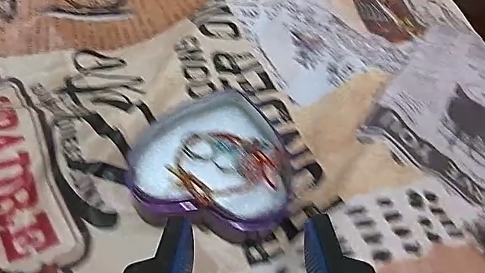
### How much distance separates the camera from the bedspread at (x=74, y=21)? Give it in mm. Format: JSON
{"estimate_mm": 449}

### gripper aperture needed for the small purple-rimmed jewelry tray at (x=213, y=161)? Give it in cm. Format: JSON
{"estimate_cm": 9.8}

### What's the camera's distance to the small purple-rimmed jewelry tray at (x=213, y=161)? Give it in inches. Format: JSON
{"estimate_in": 10.1}

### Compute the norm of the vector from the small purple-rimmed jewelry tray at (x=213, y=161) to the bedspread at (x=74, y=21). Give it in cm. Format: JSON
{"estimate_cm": 30.3}

